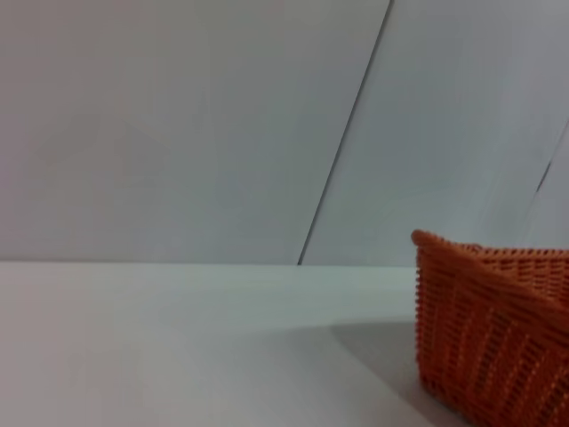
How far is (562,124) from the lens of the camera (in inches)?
27.08

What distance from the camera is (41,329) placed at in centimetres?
30.3

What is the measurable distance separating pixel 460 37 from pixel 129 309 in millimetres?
383

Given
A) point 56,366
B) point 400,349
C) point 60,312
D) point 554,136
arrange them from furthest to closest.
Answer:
1. point 554,136
2. point 400,349
3. point 60,312
4. point 56,366

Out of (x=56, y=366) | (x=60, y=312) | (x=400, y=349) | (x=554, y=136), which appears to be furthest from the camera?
(x=554, y=136)

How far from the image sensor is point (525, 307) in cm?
29.9

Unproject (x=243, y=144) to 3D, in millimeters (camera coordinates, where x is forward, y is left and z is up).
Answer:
(429, 28, 57)

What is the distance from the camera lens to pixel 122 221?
1.317 ft

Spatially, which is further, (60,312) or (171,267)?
(171,267)

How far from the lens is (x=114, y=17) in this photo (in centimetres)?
33.5

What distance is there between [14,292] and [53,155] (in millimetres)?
89

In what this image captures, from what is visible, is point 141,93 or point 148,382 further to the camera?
point 141,93

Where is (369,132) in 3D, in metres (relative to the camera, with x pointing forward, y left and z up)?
(0.500, -0.084, 0.077)

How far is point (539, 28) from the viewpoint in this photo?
1.883 ft

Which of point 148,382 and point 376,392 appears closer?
point 148,382

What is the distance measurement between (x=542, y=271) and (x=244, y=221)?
0.882 ft

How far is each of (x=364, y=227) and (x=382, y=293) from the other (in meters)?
0.071

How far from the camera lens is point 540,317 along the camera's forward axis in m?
0.293

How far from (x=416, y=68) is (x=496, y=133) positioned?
0.172 metres

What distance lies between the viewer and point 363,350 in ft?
1.318

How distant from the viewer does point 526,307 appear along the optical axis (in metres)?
0.298

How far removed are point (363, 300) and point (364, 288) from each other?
0.032 m

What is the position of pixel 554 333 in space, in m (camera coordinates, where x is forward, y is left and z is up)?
(0.288, -0.145, -0.062)
